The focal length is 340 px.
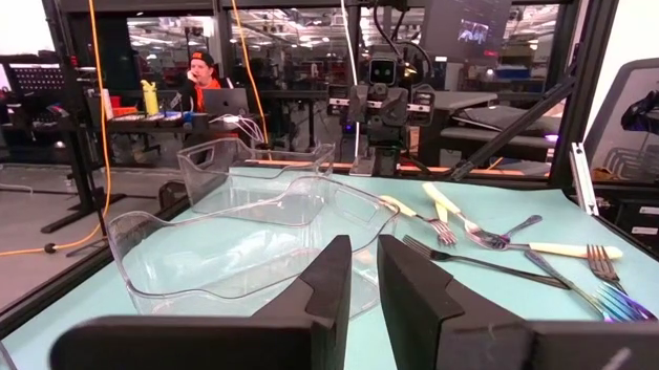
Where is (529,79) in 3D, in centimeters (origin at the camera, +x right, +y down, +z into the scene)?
(196.1, -104.0, 331.6)

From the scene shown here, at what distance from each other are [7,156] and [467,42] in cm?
470.2

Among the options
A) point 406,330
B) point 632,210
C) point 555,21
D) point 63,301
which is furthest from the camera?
point 555,21

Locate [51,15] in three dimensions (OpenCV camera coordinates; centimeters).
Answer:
(-153.8, -94.1, 187.9)

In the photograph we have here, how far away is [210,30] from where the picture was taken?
3.391 m

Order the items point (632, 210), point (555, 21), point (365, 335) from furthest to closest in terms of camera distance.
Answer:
point (555, 21) → point (632, 210) → point (365, 335)

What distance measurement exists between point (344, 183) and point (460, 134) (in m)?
0.526

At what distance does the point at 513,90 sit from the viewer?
11.026 ft

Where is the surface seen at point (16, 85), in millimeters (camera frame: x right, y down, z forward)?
(-1947, -619, 2103)

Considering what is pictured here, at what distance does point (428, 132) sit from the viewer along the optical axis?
1.121m

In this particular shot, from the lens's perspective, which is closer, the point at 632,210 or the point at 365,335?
the point at 365,335

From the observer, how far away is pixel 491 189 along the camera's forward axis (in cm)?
71.6

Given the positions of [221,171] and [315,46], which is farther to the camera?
[315,46]

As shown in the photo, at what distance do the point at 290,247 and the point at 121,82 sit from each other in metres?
3.754

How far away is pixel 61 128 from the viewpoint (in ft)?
6.809

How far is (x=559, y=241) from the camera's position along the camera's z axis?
506mm

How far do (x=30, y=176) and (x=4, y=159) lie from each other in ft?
1.179

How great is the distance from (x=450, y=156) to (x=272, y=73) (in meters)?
2.770

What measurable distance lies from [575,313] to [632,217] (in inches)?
19.59

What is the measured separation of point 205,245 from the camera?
1.634 feet

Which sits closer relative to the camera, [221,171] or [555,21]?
[221,171]

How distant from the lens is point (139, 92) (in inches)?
105.57

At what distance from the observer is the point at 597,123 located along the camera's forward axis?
1.244 m
